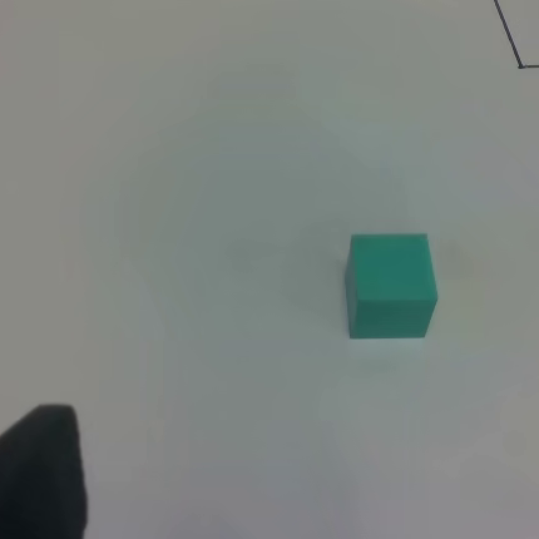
Q1. Straight-line distance, gripper fingertips to the teal cube seen at [390, 282]? A rough figure will do.
A1. 25 centimetres

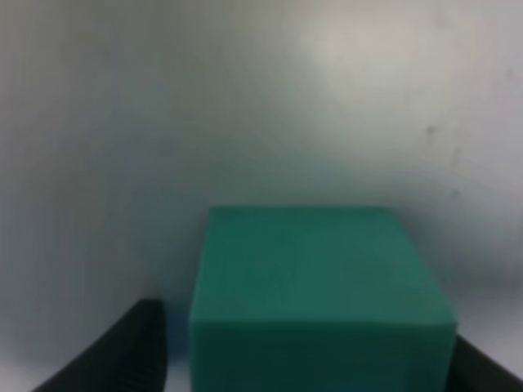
Q2. Straight-line distance, gripper fingertips to the teal cube? A rough figure will do.
A2. 5 centimetres

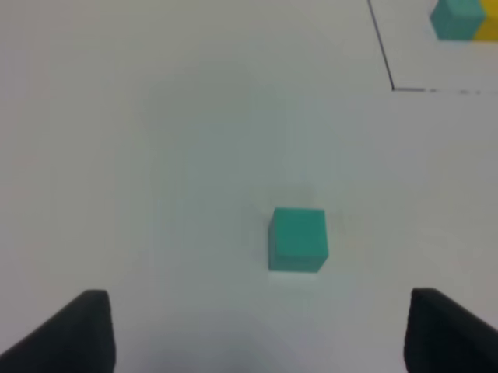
Q3. Straight-line distance, gripper fingertips to the teal cube seen at [298, 246]? A rough figure will do.
A3. 23 centimetres

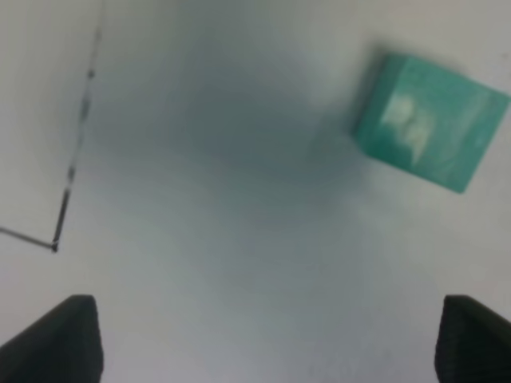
Q4. Straight-line distance, gripper fingertips to the teal cube? A rough figure will do.
A4. 10 centimetres

